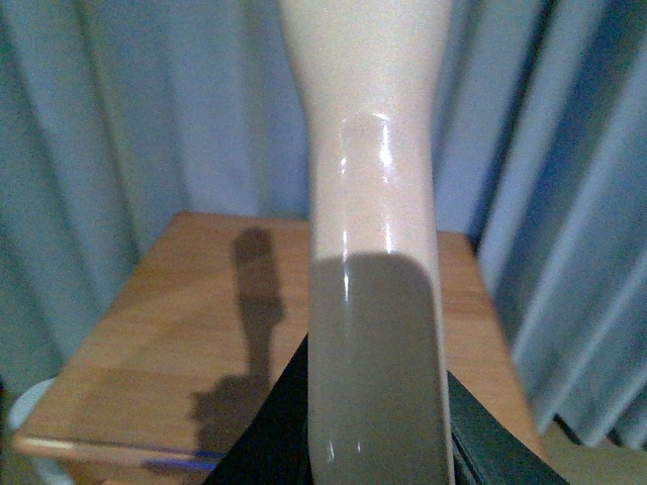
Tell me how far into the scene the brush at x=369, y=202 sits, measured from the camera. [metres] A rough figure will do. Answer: Close to 0.07 m.
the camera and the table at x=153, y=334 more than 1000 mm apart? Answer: no
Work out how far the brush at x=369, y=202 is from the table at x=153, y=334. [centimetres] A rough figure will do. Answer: Approximately 43 cm.
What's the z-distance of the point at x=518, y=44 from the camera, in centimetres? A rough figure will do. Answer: Depth: 47 cm.
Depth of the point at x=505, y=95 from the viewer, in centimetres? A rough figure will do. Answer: About 51 cm.
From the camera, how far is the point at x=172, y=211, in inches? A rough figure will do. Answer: 26 in.
